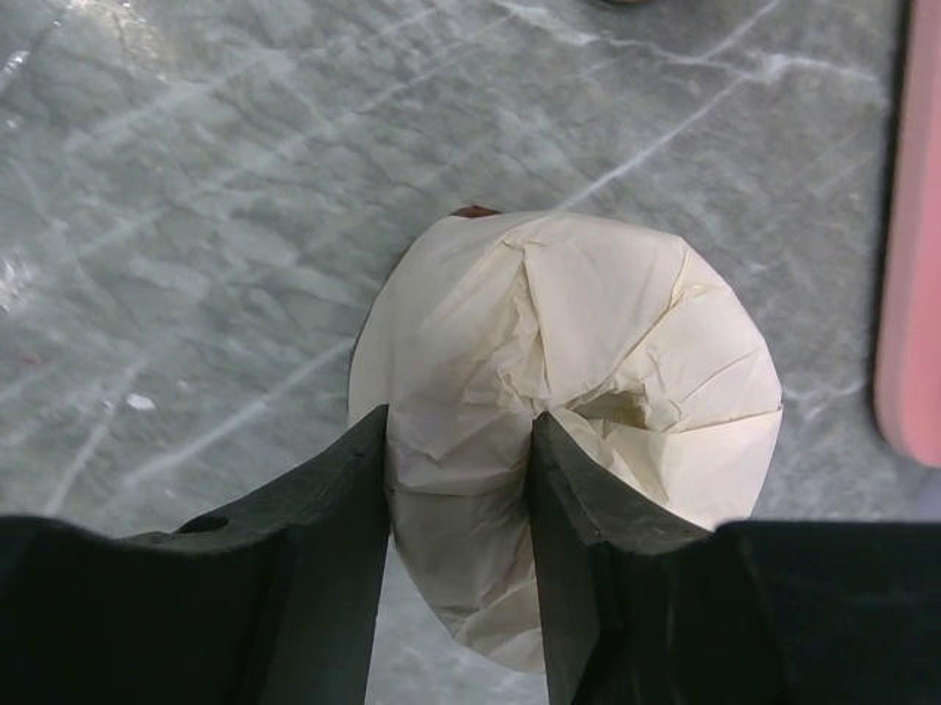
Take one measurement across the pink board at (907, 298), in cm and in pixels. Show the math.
Actual size ~ 25.3 cm
Edge pixels: (907, 52), (907, 454)
Apparent size = 454 - 52 = 402 px
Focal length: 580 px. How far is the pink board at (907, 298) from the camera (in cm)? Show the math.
Depth = focal length * actual size / apparent size = 580 * 25.3 / 402 = 36.5 cm
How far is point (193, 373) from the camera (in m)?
0.214
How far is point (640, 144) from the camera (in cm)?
27.0
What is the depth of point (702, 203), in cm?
29.5
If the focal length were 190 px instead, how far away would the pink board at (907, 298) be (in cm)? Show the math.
Depth = focal length * actual size / apparent size = 190 * 25.3 / 402 = 12.0 cm
